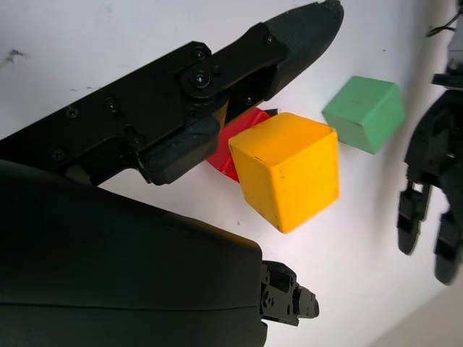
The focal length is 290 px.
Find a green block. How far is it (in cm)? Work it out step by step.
Pixel: (365, 113)
Edges: (342, 141), (392, 83)
Size in pixels = √((392 − 342)² + (141 − 83)²) = 77 px
Real size ≈ 6.8 cm
Distance from the camera = focal length × real size ÷ size in pixels = 290 × 6.8 ÷ 77 = 25.6 cm
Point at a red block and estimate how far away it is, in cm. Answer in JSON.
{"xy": [221, 160], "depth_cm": 18.9}
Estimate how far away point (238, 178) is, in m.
0.187
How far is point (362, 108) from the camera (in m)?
0.248
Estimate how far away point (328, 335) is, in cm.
46.2
